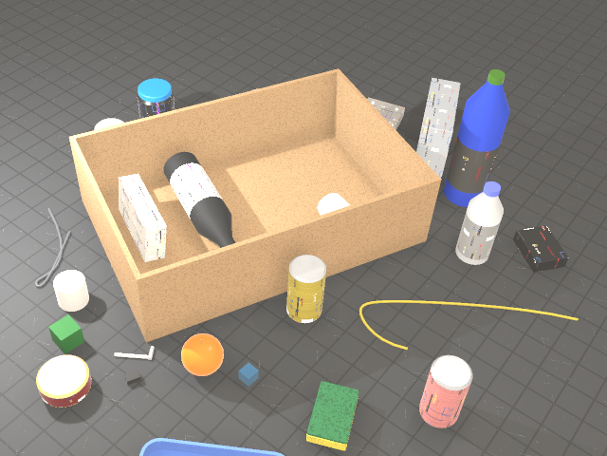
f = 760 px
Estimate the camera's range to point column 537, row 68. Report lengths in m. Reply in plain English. The distance from the camera to point column 537, row 68 is 2.04 m.
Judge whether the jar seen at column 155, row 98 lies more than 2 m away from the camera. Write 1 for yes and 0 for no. 0
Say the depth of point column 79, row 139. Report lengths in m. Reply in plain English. Measured from the camera, point column 79, row 139 is 1.48 m away.
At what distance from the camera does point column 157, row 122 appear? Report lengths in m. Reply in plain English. The depth of point column 157, row 122 is 1.54 m.
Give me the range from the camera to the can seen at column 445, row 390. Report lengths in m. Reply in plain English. Seen from the camera, the can seen at column 445, row 390 lies at a depth of 1.18 m.
